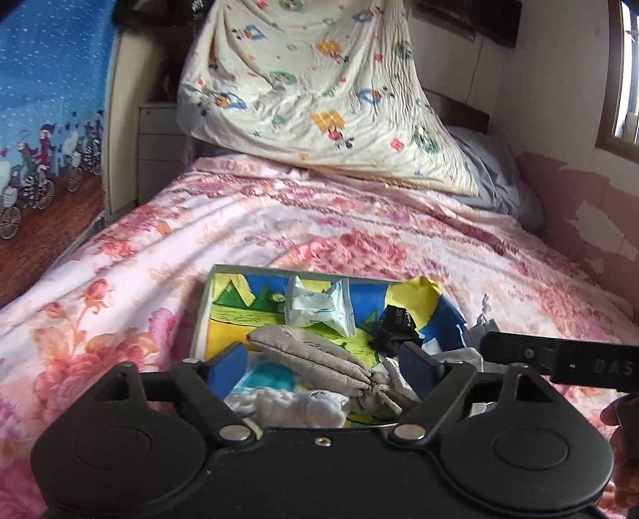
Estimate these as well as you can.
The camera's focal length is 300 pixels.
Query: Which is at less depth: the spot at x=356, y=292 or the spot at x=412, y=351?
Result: the spot at x=412, y=351
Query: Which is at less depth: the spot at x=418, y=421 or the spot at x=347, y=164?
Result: the spot at x=418, y=421
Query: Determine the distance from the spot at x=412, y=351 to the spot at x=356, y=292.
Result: 36.2 centimeters
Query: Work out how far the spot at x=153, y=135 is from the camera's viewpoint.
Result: 120.0 centimeters
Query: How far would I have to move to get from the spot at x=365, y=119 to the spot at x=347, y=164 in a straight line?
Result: 22.8 centimeters
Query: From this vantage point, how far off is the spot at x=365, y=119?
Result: 106.1 centimeters
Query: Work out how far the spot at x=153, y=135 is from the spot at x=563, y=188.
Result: 206.5 centimeters
